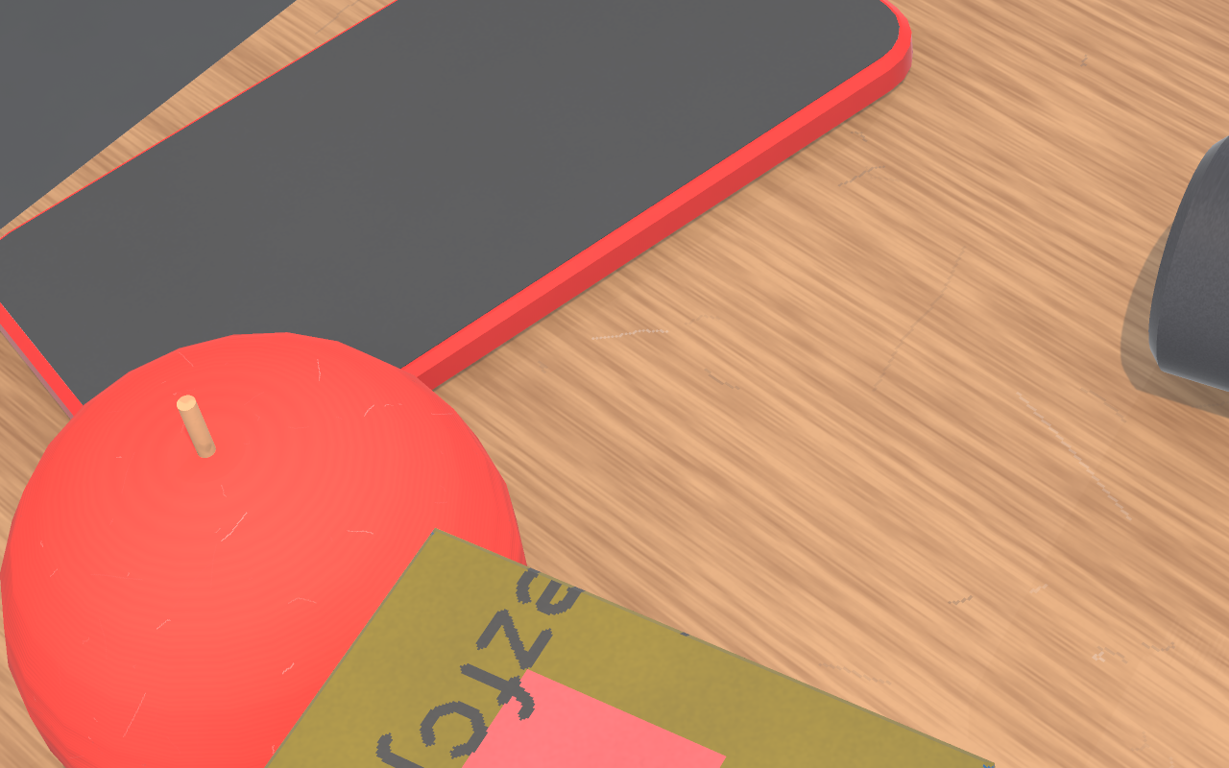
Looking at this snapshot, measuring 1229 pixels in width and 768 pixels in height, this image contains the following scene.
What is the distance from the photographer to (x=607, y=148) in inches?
17.69

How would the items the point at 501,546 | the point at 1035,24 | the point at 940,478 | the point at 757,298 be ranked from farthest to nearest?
1. the point at 1035,24
2. the point at 757,298
3. the point at 940,478
4. the point at 501,546

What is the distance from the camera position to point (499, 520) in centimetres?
36.0

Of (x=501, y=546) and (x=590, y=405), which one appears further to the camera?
(x=590, y=405)

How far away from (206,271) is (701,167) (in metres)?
0.08

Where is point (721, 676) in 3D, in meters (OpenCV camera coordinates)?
(0.012, 0.033, 0.298)

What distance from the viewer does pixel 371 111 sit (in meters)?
0.46

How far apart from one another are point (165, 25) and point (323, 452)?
1.57 m

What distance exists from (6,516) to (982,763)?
199mm

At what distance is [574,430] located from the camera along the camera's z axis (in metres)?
0.42

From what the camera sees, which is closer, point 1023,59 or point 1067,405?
point 1067,405

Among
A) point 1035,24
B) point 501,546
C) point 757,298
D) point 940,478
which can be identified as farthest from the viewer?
point 1035,24

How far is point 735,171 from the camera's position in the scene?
445 mm

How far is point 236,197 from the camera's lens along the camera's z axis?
45.4 centimetres

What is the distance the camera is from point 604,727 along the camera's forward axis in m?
0.30

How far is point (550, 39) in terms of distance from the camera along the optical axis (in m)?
0.47

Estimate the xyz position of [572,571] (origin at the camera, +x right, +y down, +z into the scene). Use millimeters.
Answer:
(-6, 29, 407)

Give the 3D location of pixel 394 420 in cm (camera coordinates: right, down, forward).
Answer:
(-2.9, 0.5, 35.3)

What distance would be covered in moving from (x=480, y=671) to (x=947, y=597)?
11.3 cm

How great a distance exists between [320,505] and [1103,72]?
181 mm

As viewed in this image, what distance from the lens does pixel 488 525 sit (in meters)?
0.36

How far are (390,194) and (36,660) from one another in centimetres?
12.7

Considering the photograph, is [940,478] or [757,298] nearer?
[940,478]
